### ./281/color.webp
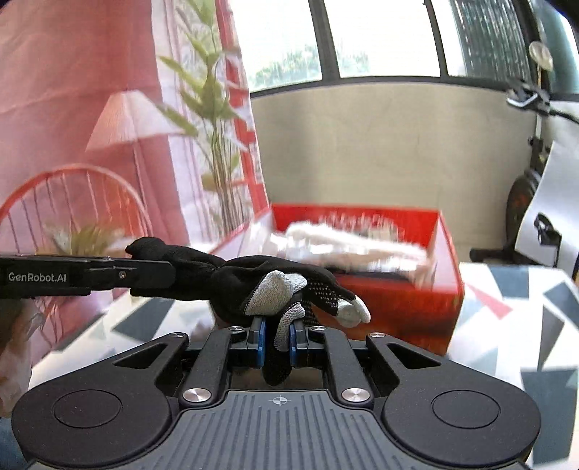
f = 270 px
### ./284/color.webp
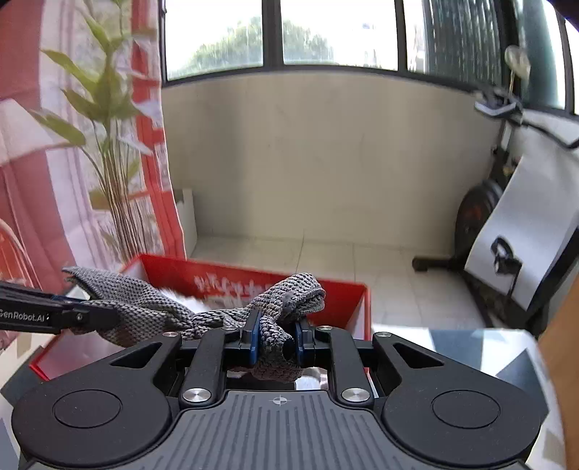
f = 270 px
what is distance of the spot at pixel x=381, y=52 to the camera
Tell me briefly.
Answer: Roughly 1118 millimeters from the viewpoint.
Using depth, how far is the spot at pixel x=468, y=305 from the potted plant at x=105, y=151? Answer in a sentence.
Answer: My estimate is 1548 millimeters.
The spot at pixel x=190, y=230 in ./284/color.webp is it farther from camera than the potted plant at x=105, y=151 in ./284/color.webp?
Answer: Yes.
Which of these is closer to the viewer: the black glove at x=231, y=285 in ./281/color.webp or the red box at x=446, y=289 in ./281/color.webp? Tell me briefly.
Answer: Closer: the black glove
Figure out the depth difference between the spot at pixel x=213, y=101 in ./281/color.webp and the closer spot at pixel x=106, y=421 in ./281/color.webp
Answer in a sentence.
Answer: The spot at pixel x=213, y=101 in ./281/color.webp sits 661 millimeters further back.
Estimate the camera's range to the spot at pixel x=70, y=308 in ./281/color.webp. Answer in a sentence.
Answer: The depth is 417 millimeters.
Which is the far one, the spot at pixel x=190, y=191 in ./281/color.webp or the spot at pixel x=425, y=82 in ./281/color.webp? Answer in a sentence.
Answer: The more distant is the spot at pixel x=425, y=82 in ./281/color.webp.
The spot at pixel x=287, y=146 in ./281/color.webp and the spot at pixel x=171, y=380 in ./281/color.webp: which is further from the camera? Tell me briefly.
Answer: The spot at pixel x=287, y=146 in ./281/color.webp.
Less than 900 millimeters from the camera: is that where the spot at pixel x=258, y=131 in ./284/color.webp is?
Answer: No.
